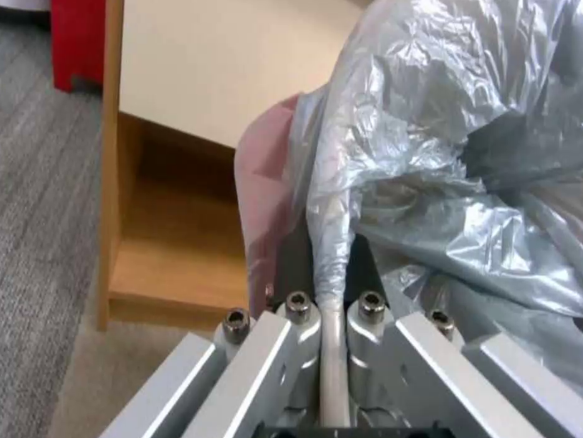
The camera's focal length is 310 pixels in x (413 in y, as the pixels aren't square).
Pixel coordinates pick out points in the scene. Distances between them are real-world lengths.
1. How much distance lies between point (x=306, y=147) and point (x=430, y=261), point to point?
They're about 6.9 cm apart.
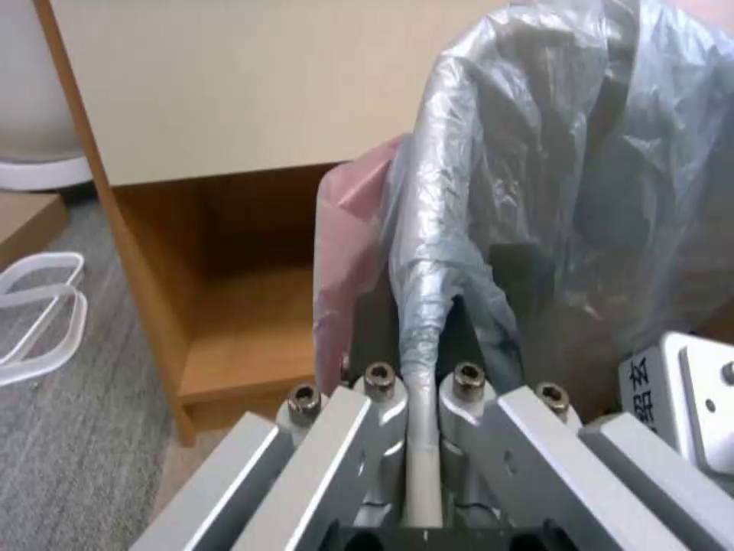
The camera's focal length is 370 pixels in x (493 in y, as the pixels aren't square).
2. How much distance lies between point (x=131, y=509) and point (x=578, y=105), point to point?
They're about 52.3 cm apart.
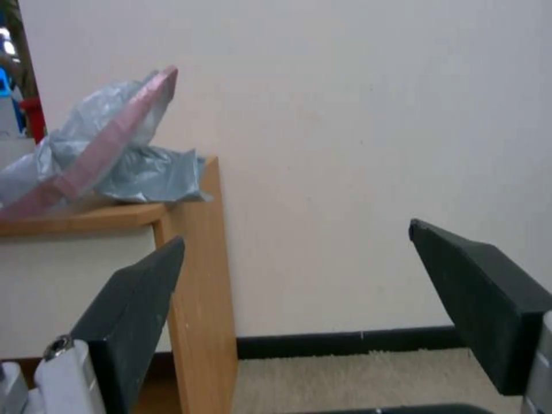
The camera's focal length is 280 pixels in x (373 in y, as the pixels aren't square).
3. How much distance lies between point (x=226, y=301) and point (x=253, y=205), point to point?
They're about 19.9 cm apart.
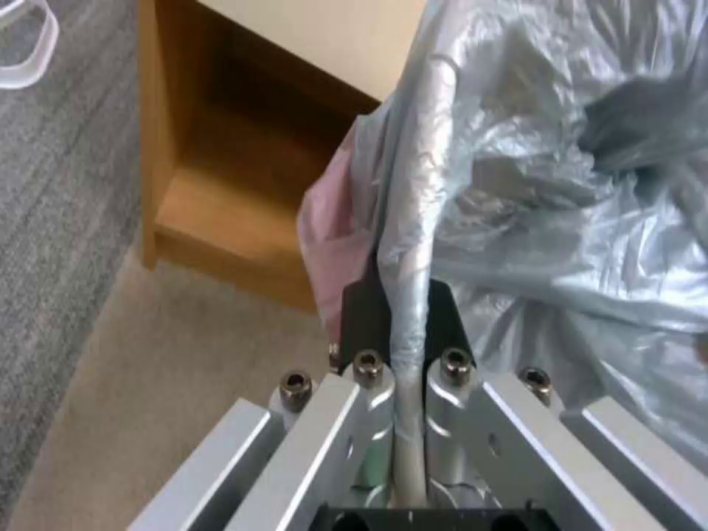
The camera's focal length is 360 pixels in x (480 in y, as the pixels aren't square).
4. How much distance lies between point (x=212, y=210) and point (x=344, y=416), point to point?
They're about 40.6 cm apart.
